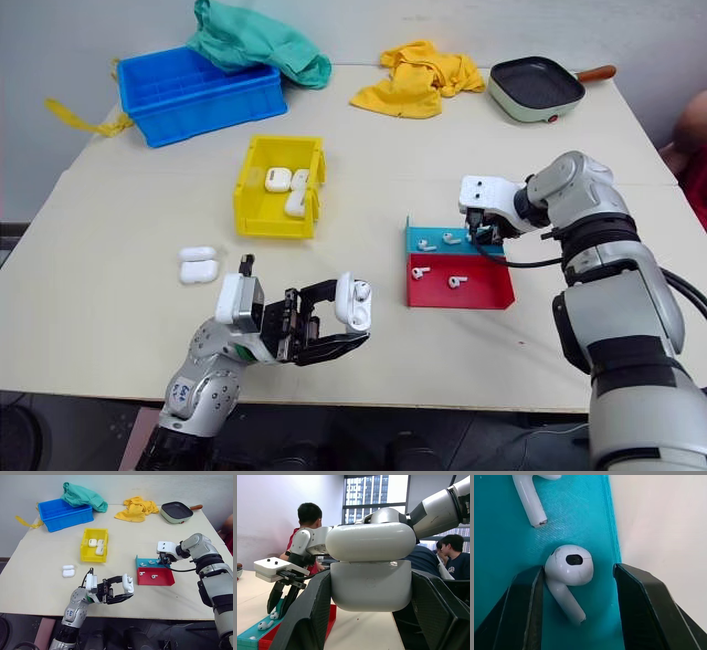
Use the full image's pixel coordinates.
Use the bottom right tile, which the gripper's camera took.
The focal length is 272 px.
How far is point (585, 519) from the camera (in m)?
0.110
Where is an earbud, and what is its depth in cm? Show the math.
Location: (568, 570)
Edges: (562, 610), (573, 544)
Size in the image = sqrt((573 - 562)^2 + (610 - 544)^2) = 67 px
Real size: about 2.5 cm
Distance = focal length * real size / size in the image = 272 * 2.5 / 67 = 10.1 cm
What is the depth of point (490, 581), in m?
0.104
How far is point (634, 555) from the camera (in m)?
0.126
